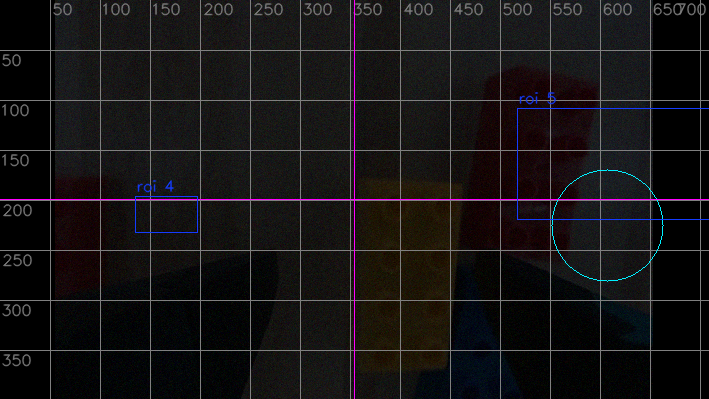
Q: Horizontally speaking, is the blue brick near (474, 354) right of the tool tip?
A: yes
